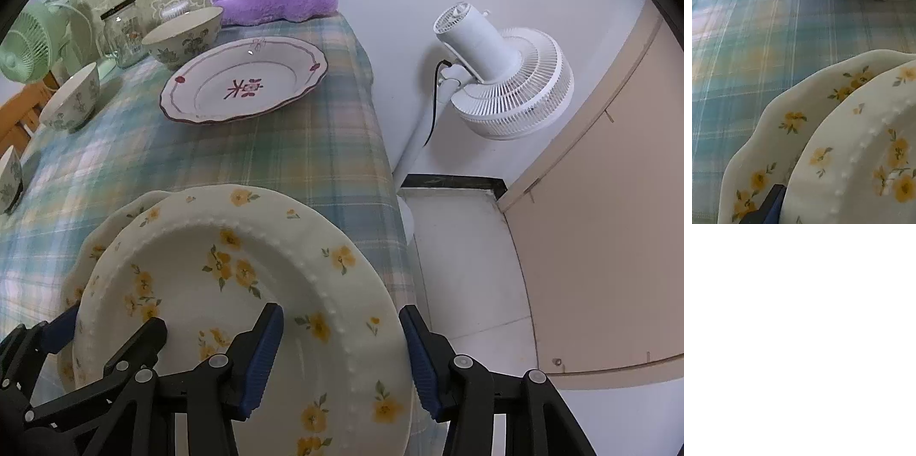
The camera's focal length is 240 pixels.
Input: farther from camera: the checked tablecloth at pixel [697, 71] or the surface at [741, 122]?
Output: The checked tablecloth at pixel [697, 71]
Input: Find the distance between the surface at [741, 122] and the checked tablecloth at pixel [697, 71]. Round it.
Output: 8 centimetres
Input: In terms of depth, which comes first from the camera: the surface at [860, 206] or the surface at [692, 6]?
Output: The surface at [860, 206]
